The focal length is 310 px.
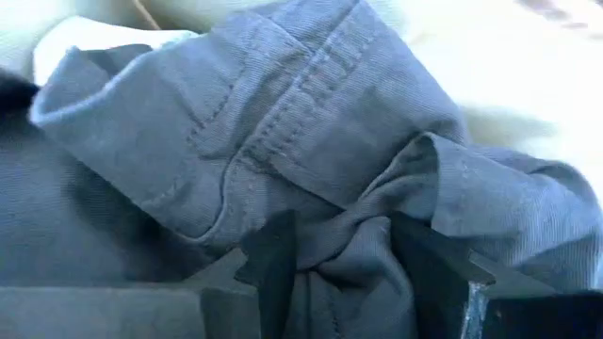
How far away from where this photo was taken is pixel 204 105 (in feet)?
0.32

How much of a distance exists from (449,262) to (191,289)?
0.05 meters

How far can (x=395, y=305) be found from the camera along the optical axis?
8.1cm

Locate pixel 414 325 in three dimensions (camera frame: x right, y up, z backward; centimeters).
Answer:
(2.8, -3.9, -7.8)

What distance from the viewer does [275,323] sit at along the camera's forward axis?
0.241ft

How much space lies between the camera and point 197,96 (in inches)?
3.85

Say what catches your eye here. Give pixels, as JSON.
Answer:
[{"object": "dark grey garment", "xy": [344, 250]}]

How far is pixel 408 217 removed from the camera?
9.3cm

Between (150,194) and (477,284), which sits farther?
(150,194)

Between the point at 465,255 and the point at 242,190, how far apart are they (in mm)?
69

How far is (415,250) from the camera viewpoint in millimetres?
77

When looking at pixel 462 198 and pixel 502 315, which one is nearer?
pixel 502 315

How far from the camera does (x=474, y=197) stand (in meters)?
0.09

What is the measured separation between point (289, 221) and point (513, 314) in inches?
2.37

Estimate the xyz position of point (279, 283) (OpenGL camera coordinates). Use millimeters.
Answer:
(-6, -28, -76)

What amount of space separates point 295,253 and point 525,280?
0.06 m

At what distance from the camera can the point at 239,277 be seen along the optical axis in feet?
0.20

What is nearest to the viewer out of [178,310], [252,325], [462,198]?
[178,310]
